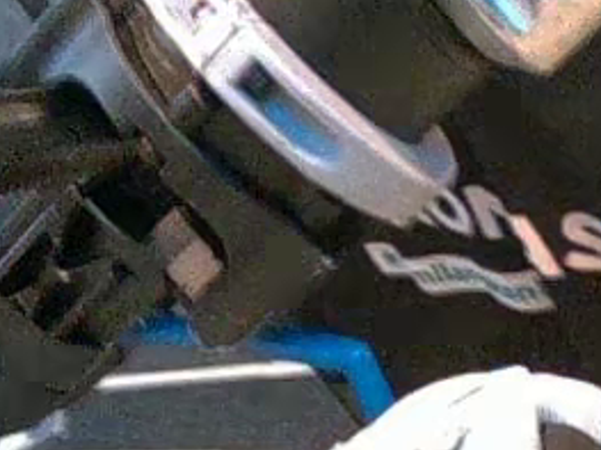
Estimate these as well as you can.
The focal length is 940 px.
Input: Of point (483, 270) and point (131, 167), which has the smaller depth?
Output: The closer one is point (131, 167).
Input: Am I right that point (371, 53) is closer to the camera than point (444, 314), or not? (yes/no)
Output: yes
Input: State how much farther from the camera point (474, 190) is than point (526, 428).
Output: 38.4 cm behind.
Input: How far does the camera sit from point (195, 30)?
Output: Maybe 15.0 cm.
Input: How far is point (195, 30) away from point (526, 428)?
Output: Just about 8.8 cm.
